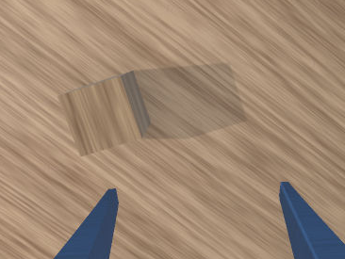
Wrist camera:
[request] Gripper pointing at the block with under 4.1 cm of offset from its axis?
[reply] Nope.
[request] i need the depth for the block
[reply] Approximately 25.9 cm.
